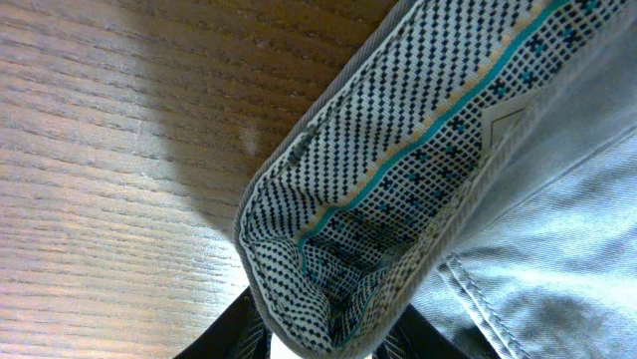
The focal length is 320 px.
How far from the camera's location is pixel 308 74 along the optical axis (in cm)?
6.5

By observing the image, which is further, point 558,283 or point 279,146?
point 558,283

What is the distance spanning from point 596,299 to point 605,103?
0.069 m

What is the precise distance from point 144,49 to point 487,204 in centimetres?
8.2

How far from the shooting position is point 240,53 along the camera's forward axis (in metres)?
0.062

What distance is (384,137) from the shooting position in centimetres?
7.0

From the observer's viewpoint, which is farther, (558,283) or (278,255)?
(558,283)

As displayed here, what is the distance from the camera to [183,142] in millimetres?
71

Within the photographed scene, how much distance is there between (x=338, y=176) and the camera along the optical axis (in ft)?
0.243

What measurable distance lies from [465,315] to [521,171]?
2.04 inches

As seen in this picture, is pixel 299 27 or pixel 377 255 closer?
pixel 299 27

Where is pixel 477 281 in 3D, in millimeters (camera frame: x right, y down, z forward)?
(46, 30, 94)

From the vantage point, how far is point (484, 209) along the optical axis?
0.079 meters

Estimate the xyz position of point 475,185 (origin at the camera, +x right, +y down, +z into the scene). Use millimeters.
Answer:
(34, 1, 72)

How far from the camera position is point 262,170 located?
7.4 cm

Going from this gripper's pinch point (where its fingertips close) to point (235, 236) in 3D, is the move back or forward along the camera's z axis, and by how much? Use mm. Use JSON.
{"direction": "back", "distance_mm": 18}

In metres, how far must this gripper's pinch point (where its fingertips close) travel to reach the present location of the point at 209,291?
0.034

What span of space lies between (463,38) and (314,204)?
0.047 m

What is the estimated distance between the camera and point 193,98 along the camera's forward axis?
0.216ft

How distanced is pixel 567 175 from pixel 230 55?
8.2 cm

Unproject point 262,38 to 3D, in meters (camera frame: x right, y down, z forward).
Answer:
(-0.011, -0.027, 0.061)

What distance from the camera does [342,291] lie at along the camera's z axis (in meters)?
0.085

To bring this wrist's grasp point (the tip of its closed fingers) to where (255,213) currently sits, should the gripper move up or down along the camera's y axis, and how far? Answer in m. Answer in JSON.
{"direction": "up", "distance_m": 0.026}

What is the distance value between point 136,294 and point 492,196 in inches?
4.15

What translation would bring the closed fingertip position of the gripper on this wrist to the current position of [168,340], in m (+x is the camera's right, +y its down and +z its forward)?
(-0.053, 0.023, 0.019)
